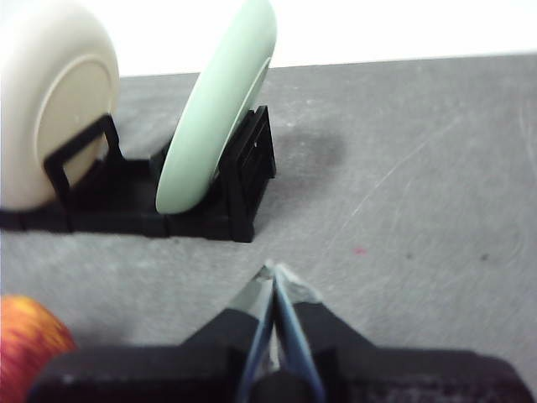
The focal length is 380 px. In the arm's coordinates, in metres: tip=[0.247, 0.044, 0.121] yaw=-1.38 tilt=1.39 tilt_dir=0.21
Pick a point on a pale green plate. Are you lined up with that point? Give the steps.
Pale green plate: at (228, 86)
Spot straight below the gripper: below the image
Offset right in the image ≈ -0.027 m
Offset up in the image ≈ 0.144 m
Image right, in the arm's axes = (cos(yaw), sin(yaw)) = (cos(-1.38), sin(-1.38)) = (0.190, -0.982)
Image up, in the arm's axes = (-sin(yaw), cos(yaw)) = (0.982, 0.190)
Move = offset right × image right + offset up × image up = -0.027 × (0.190, -0.982) + 0.144 × (0.982, 0.190) = (0.136, 0.054) m
Goal = tip + move = (0.247, 0.044) + (0.136, 0.054) = (0.383, 0.098) m
Length of the move = √(0.136² + 0.054²) = 0.146 m
Lined up (within 0.02 m)? 0.146 ≥ 0.02, so no
